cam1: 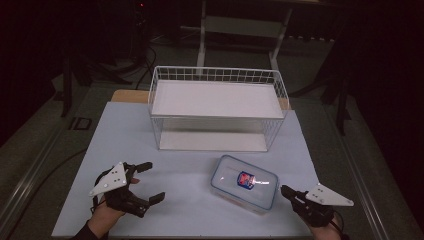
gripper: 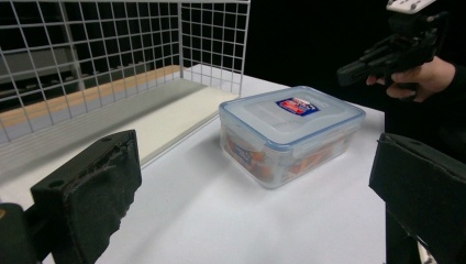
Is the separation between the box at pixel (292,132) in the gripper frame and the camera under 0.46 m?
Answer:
yes
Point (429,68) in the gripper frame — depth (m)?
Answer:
0.360
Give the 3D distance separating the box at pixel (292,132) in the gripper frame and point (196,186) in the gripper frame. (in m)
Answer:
0.128
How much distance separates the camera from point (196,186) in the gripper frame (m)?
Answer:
0.281
